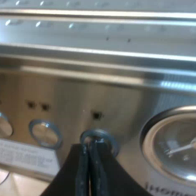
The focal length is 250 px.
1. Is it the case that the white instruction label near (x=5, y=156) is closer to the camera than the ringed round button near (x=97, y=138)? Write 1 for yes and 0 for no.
0
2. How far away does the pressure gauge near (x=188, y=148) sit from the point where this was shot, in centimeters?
11.2 centimeters
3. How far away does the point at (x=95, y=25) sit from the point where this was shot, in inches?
4.5 inches
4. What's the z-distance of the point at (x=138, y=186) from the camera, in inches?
3.0 inches
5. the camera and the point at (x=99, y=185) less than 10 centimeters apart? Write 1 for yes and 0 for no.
1
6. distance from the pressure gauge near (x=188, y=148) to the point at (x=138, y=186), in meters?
0.045 meters
